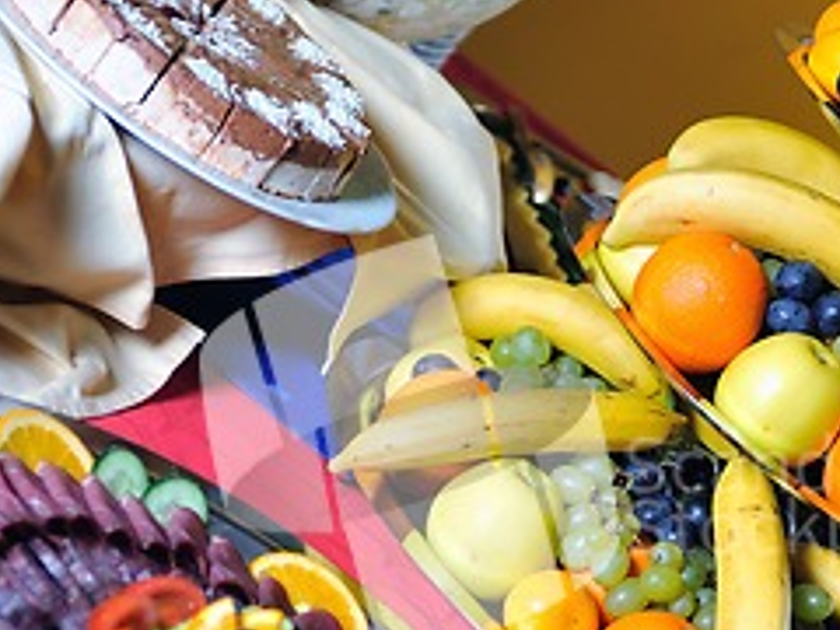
est. length of the banana at (x=509, y=428)	0.2 m
the banana at (x=509, y=428)–the fruit platter at (x=652, y=572) distance	0.1 m
